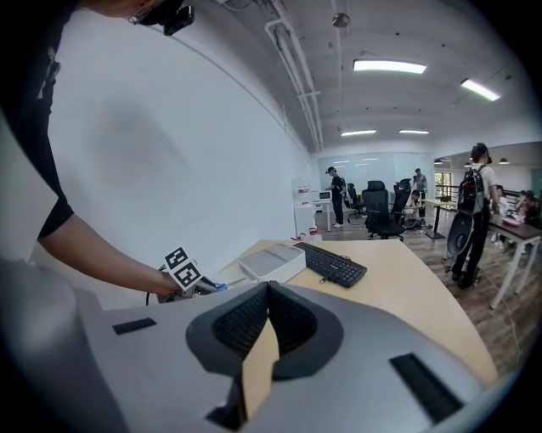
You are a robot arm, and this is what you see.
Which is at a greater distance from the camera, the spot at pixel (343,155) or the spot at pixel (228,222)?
The spot at pixel (343,155).

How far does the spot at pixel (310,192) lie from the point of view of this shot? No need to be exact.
74 inches.

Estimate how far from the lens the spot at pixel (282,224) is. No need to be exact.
58 inches.

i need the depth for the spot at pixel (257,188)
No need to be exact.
40 inches.

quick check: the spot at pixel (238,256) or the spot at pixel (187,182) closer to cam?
The spot at pixel (187,182).

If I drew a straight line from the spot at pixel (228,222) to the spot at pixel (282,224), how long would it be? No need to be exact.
34 inches.

